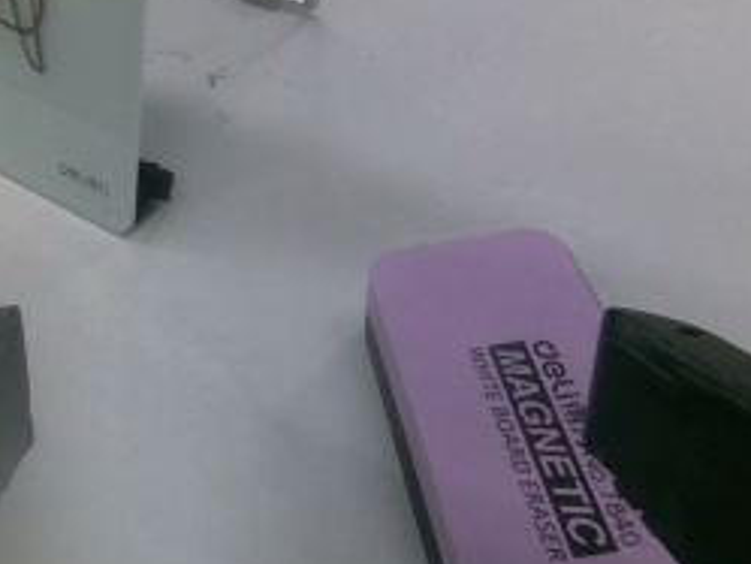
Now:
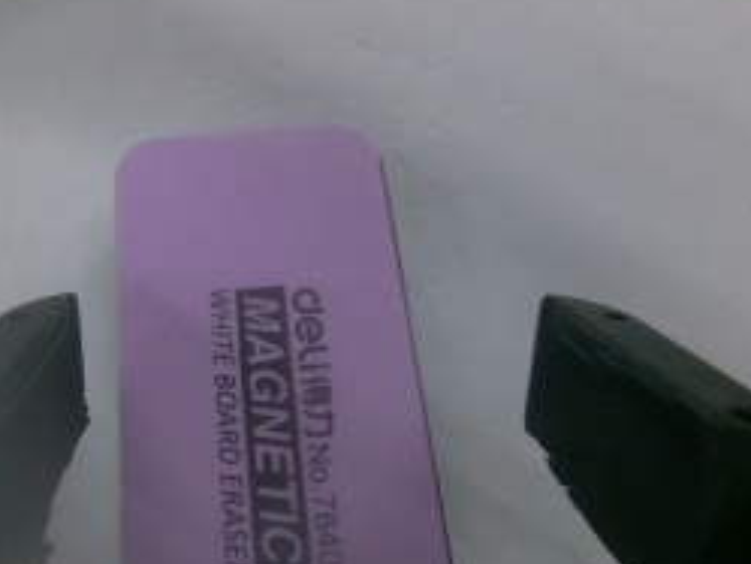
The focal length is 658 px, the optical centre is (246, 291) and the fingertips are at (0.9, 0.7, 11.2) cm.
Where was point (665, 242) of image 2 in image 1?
out of view
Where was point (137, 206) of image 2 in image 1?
[395, 295]
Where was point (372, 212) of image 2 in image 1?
[575, 284]
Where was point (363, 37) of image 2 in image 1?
[501, 179]
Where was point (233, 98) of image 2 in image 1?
[412, 230]
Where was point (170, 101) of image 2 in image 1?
[364, 236]
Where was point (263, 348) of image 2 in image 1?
[522, 386]
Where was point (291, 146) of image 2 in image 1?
[498, 245]
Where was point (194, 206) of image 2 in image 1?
[438, 291]
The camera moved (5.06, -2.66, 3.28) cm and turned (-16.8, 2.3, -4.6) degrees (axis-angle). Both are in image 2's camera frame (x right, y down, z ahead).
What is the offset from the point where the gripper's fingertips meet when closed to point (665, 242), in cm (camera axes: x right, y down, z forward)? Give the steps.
Same point in image 1: out of view, so can't triangulate
Depth ≈ 14.6 cm
Right of the camera = (x − centre x) × depth / focal length = (665 − 246) × 14.6 / 658 = 9.3 cm
Down from the camera = (y − centre y) × depth / focal length = (242 − 291) × 14.6 / 658 = -1.1 cm
From the fingertips = (right, down, depth) − fingertips = (9.3, -1.1, 14.6) − (0.9, 0.7, 11.2) = (8.4, -1.8, 3.4) cm
Between the fingers? no
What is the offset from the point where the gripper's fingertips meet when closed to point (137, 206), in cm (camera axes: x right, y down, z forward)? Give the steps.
Same point in image 1: (395, 295)
Lens distortion: small
With the camera's turn undone = (395, 295) rotated by (16.8, -2.3, 4.6) degrees = (380, 109)
Parallax in x = 380 − 137 = 243 px
Pixels from centre = 380 − 246 = 134 px
Depth = (focal length × move right − pixels from centre × move ahead) / parallax = (658 × 5.06 − 134 × 3.28) / 243 = (3329.48 − 439.52) / 243 = 2889.96 / 243 = 11.9 cm
Right of the camera = (x − centre x) × depth / focal length = (137 − 246) × 11.9 / 658 = -2.0 cm
Down from the camera = (y − centre y) × depth / focal length = (206 − 291) × 11.9 / 658 = -1.5 cm
From the fingertips = (right, down, depth) − fingertips = (-2.0, -1.5, 11.9) − (0.9, 0.7, 11.2) = (-2.9, -2.2, 0.7) cm
Between the fingers? no
